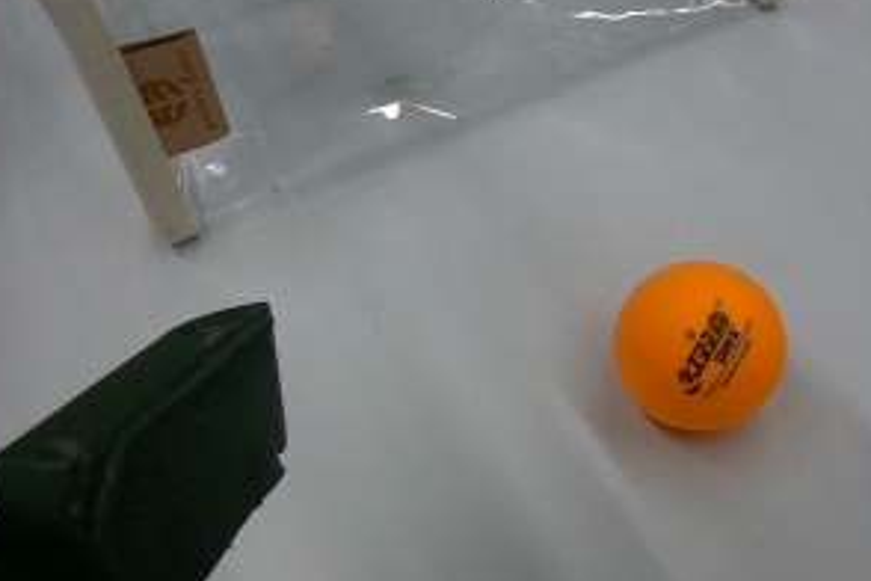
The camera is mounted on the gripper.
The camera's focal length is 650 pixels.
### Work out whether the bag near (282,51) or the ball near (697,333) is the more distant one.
the bag

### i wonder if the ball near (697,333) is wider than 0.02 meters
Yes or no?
yes

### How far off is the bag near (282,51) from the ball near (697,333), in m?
0.197 meters

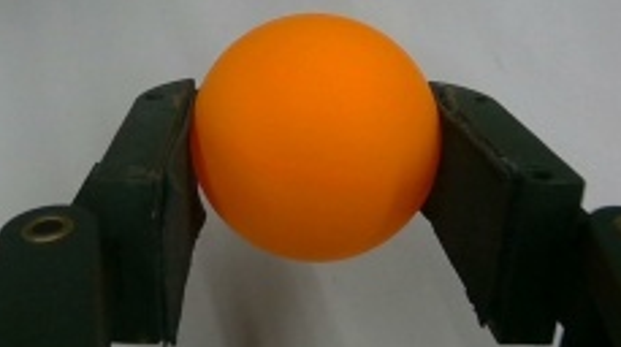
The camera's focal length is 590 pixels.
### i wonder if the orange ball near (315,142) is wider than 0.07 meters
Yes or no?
no

